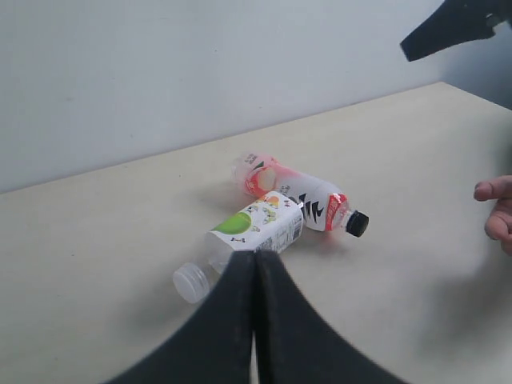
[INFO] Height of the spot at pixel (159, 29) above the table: 0.206 metres
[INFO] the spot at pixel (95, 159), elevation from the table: 0.016 metres
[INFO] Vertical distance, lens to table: 0.372 metres
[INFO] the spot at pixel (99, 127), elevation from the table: 0.071 metres
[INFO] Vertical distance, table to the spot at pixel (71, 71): 0.163 metres
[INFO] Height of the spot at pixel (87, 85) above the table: 0.140 metres
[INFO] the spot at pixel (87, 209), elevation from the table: 0.000 metres
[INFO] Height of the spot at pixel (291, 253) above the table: 0.000 metres
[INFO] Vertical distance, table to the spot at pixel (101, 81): 0.142 metres
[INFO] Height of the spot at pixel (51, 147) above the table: 0.054 metres
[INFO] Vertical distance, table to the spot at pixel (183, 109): 0.073 metres
